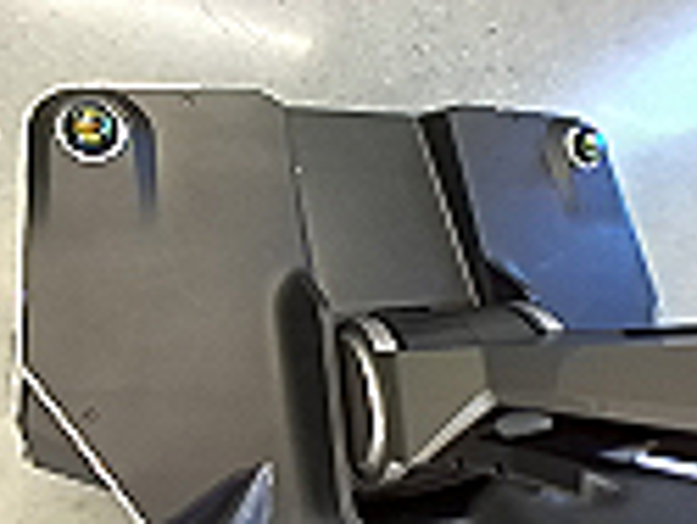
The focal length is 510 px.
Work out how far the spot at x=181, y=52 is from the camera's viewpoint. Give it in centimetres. 77.9 centimetres
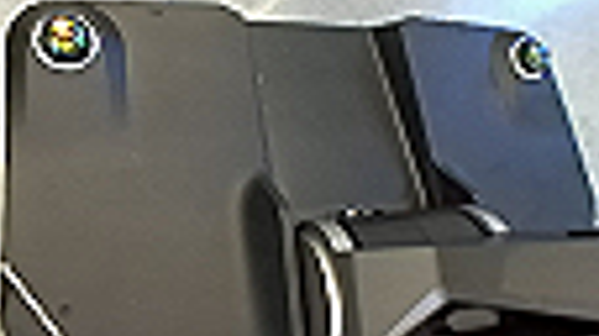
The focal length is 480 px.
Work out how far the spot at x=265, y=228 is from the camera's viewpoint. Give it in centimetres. 41.3 centimetres
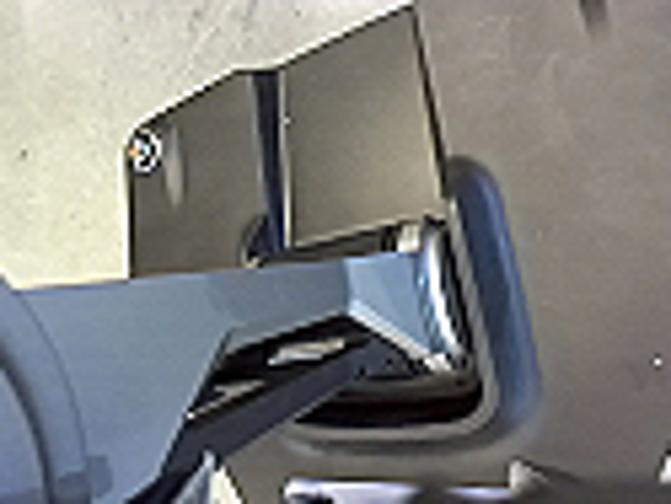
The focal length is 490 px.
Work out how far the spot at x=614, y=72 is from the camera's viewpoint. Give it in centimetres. 38.5 centimetres
